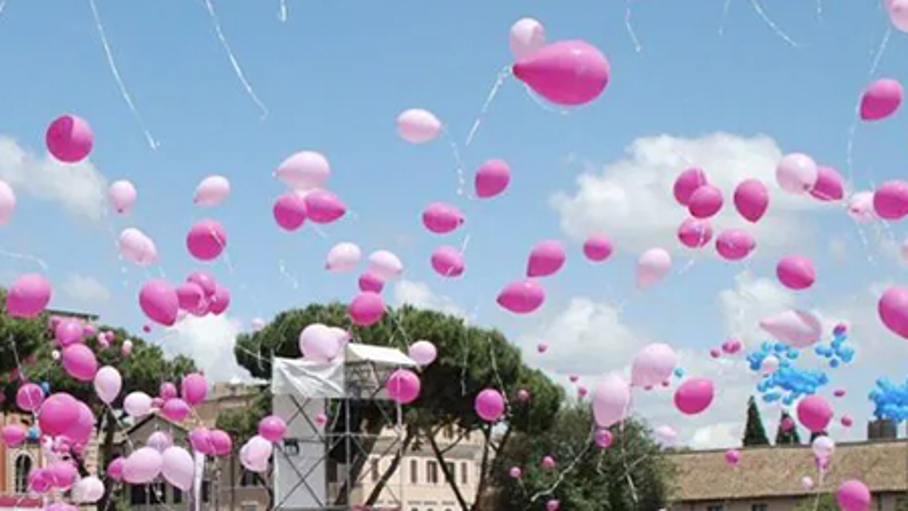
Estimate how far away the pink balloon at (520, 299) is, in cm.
1060.2
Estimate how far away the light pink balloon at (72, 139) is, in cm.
930.5
